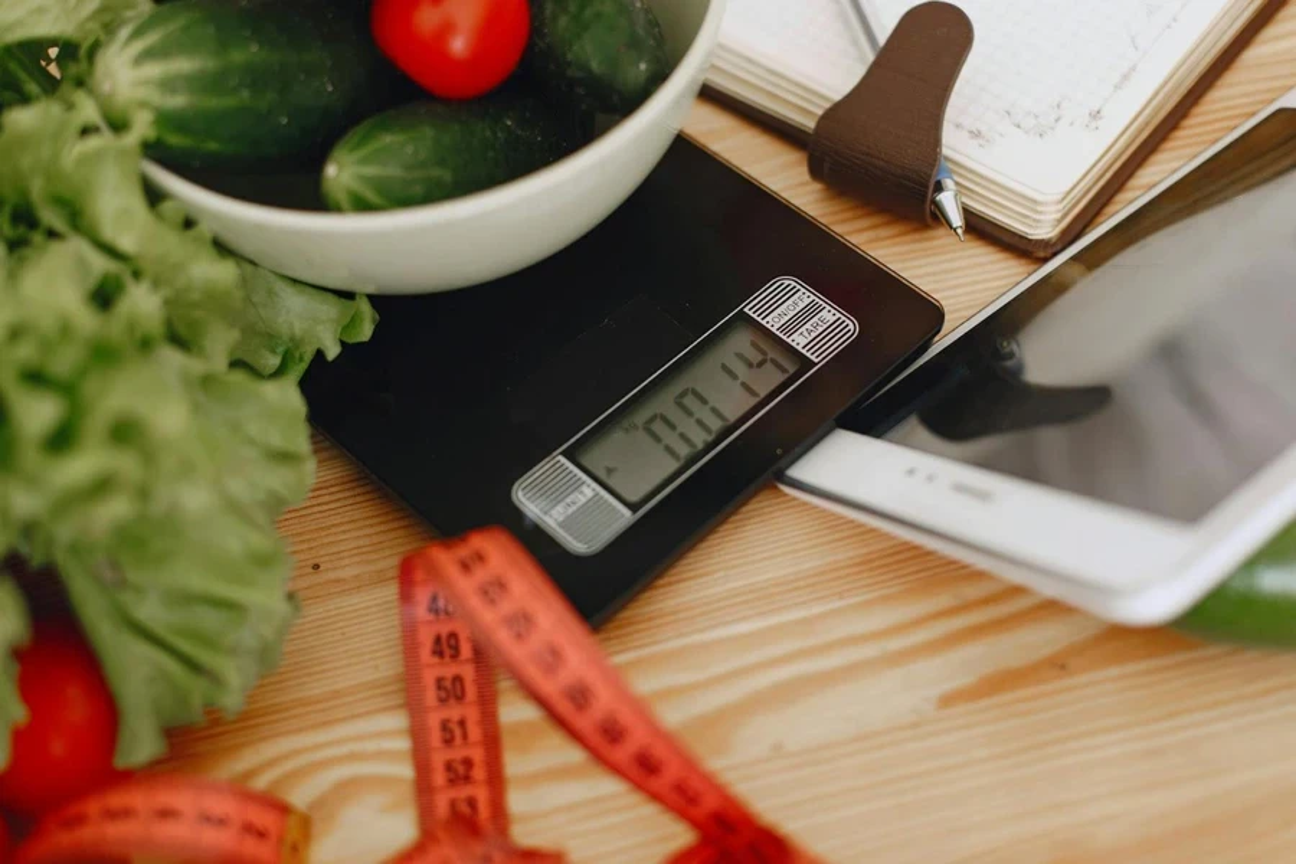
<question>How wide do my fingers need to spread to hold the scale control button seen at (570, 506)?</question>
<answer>27 mm.</answer>
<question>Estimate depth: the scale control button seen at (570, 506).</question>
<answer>427 mm.</answer>
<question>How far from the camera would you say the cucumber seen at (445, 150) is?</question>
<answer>406 mm.</answer>
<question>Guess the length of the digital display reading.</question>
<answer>60 mm.</answer>
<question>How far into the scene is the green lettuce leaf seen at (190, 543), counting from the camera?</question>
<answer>371 mm.</answer>
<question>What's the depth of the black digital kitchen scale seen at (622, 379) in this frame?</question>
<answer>448 mm.</answer>
